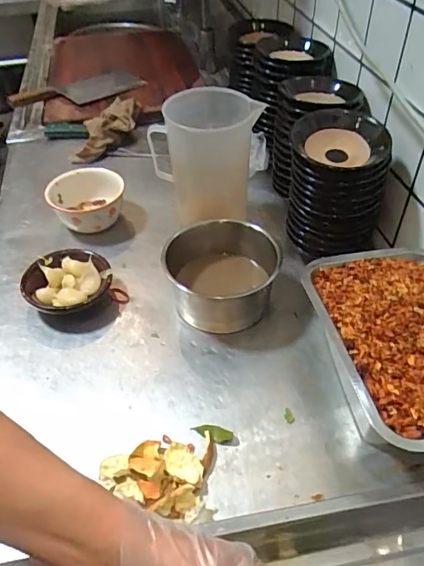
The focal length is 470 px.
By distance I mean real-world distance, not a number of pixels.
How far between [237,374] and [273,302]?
0.131 meters

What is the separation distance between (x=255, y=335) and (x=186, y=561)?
13.78 inches

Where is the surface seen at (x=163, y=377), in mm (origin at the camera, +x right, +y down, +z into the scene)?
(-60, 118, 588)

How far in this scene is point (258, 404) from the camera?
1.816 ft

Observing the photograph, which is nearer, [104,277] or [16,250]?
[104,277]

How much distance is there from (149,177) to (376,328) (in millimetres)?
575

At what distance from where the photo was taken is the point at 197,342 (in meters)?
0.623

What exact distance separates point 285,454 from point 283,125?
1.533 ft

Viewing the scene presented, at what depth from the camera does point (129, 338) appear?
2.070 feet

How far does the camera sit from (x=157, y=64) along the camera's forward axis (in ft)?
3.947

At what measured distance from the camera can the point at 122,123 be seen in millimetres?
961

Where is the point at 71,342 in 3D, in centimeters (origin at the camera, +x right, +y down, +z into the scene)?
(-18.6, 7.9, 62.4)

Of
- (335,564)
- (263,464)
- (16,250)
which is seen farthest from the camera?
(16,250)

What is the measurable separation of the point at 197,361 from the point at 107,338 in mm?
129

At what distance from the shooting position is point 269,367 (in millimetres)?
594

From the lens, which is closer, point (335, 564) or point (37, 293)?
point (335, 564)

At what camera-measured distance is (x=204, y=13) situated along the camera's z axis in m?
1.282

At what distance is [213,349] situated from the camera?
2.007 feet

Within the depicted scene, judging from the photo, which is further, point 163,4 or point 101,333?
point 163,4

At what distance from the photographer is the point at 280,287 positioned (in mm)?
695

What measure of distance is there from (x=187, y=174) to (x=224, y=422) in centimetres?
38.1

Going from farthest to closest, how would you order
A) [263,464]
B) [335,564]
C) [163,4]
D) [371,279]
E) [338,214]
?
[163,4]
[338,214]
[371,279]
[263,464]
[335,564]

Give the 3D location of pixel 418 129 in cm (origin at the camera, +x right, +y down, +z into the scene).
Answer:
(26.2, -19.5, 58.4)
